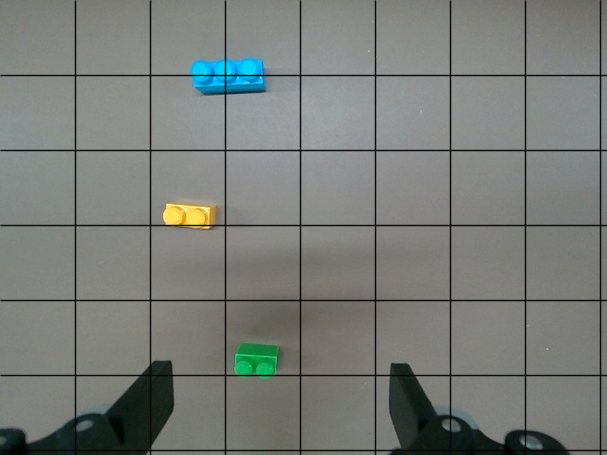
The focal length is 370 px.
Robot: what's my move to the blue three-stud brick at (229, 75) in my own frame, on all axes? Roughly 9.2 cm to the left, 23.9 cm up and 33.9 cm forward.
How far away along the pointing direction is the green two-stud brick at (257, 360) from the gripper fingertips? Looks like 38.1 cm.
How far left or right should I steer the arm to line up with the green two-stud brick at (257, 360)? 6.5 cm to the left, more or less.
